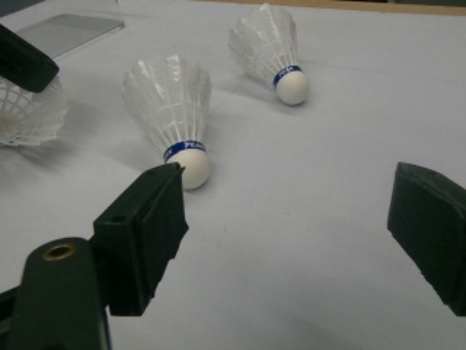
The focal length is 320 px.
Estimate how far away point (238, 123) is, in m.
0.241
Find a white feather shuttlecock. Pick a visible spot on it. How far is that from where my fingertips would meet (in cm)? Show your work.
Where the fingertips would meet: at (286, 193), depth ≈ 11.2 cm
White feather shuttlecock: at (262, 32), depth ≈ 24.8 cm
Forward = object depth − fingertip depth = 24.8 − 11.2 = 13.6 cm
Right of the fingertips ≈ -0.8 cm
Down from the fingertips ≈ -11.8 cm
Distance = √(forward² + right² + down²) = √(13.6² + (-0.8)² + (-11.8)²) = 18.0 cm
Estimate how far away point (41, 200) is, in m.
0.200
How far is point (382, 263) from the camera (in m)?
0.149
